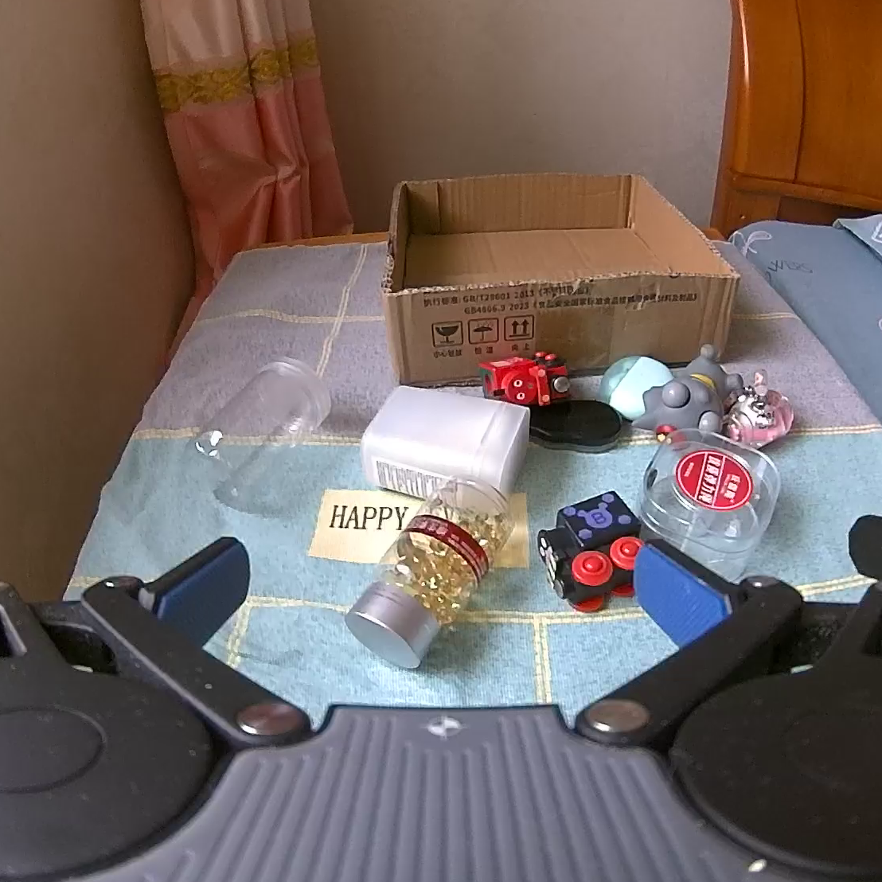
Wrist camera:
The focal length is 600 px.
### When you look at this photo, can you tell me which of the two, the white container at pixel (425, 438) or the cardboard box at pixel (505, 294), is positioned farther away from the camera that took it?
the cardboard box

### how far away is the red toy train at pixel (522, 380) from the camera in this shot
36.5 cm

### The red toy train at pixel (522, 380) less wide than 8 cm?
yes

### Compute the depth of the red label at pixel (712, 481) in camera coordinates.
28.8 cm

